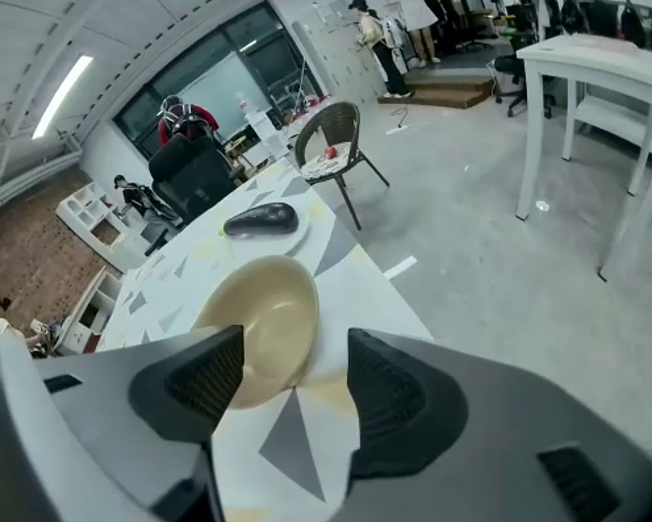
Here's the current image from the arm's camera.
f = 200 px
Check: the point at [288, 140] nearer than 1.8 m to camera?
no
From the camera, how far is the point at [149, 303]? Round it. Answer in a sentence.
Its depth is about 0.3 m.
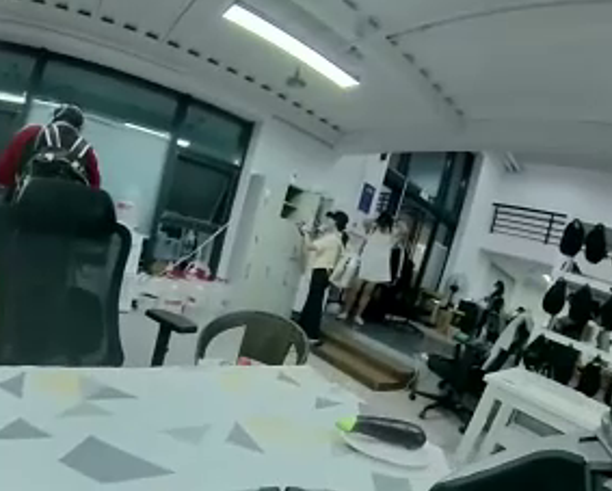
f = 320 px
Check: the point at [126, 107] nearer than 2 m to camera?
no
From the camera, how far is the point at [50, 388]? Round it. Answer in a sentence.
Its depth is about 0.4 m.
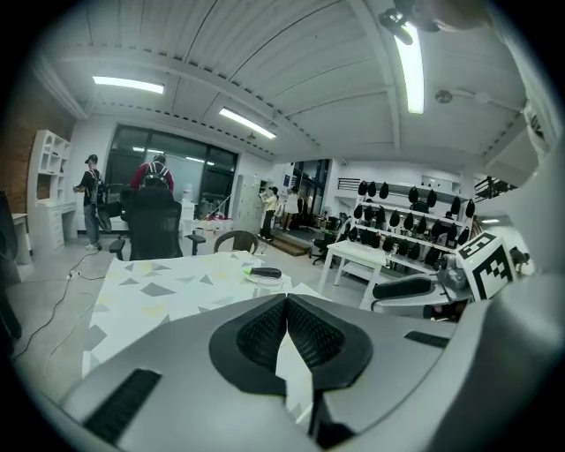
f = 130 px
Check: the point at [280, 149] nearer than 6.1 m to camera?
yes
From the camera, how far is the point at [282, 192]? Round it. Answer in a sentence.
Its depth is about 4.9 m.
